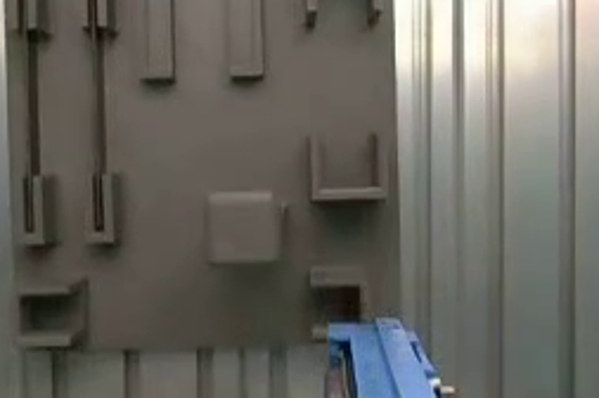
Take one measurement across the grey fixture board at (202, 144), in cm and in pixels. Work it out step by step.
True span ≈ 20.4 cm
Endpoints: (12, 149), (395, 139)
Span in the image = √((395 - 12)² + (149 - 139)²) = 383 px
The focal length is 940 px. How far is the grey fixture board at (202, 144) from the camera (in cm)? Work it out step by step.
Distance = focal length · true span / span in the image = 940 · 20.4 / 383 = 50.1 cm
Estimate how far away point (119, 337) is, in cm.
50.3
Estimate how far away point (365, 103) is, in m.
0.504
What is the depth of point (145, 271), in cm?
50.3
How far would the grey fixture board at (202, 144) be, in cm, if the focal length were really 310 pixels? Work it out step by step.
Distance = focal length · true span / span in the image = 310 · 20.4 / 383 = 16.5 cm
